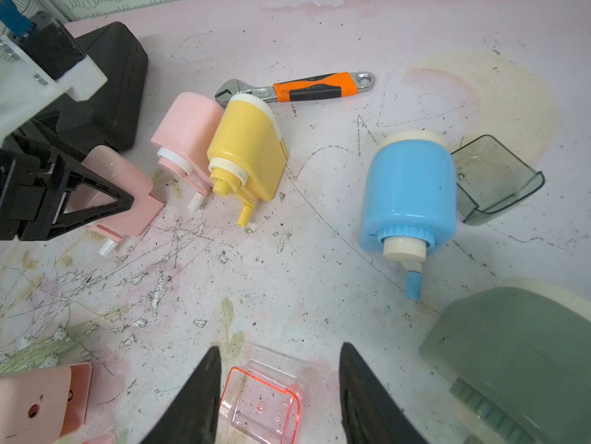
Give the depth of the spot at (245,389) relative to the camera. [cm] 21.7 centimetres
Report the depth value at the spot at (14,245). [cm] 32.6 centimetres
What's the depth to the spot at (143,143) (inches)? 13.5 inches
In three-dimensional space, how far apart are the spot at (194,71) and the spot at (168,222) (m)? 0.234 metres
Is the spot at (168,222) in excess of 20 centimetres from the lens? yes
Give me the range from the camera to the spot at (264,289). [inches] 9.6 inches
